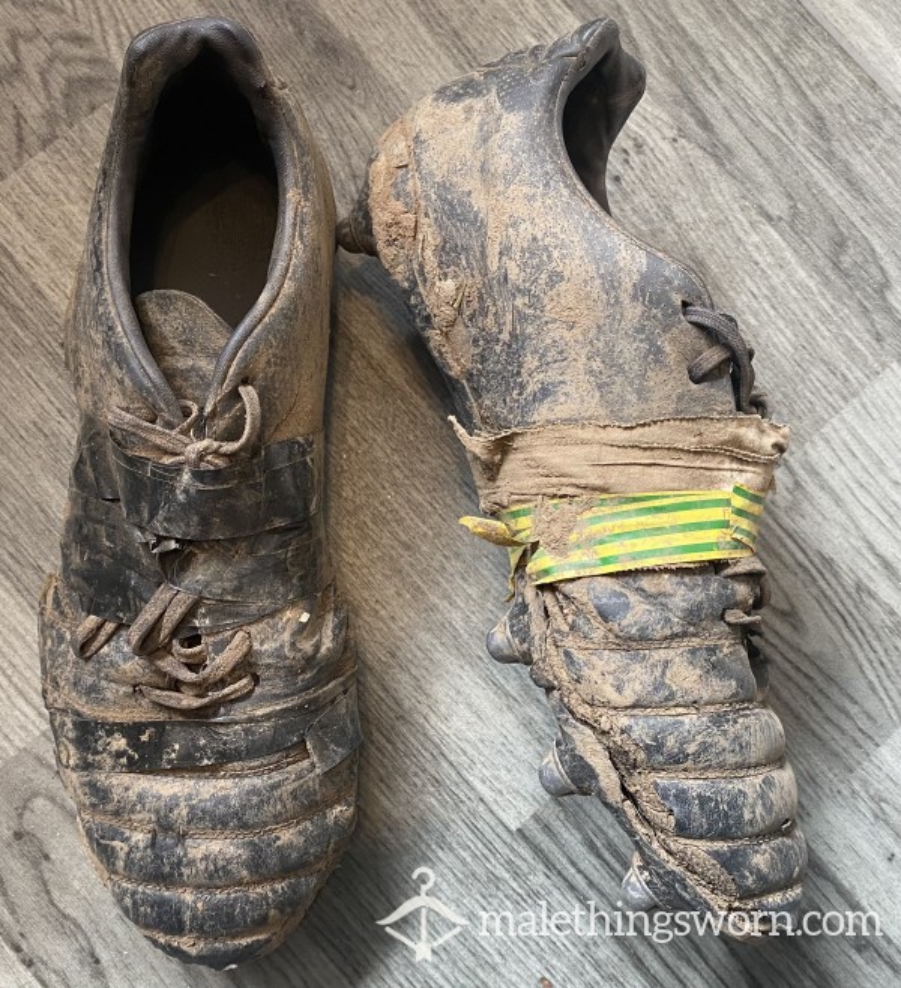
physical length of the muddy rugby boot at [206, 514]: 30 centimeters
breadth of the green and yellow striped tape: 2 centimeters
